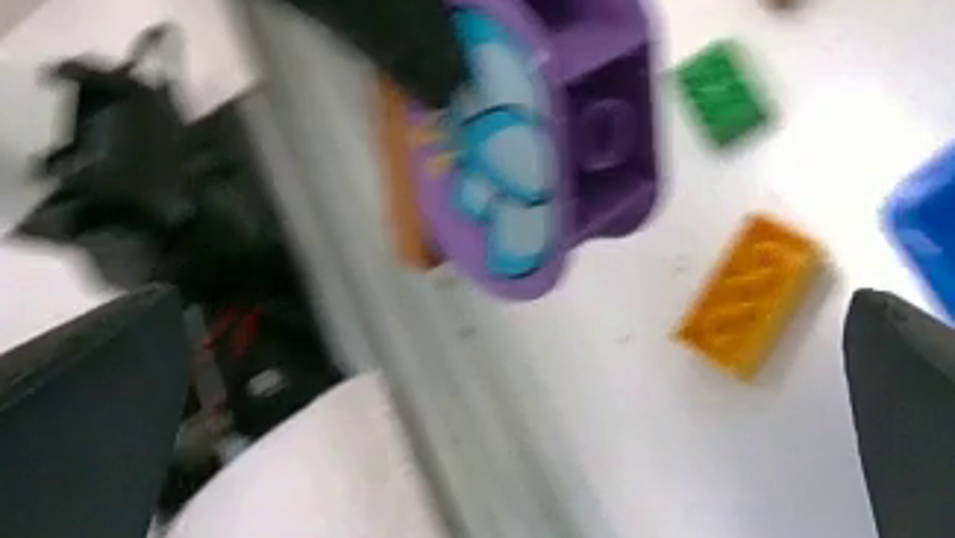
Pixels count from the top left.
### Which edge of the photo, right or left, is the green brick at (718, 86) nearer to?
Right

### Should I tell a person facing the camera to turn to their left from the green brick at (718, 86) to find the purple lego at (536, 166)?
No

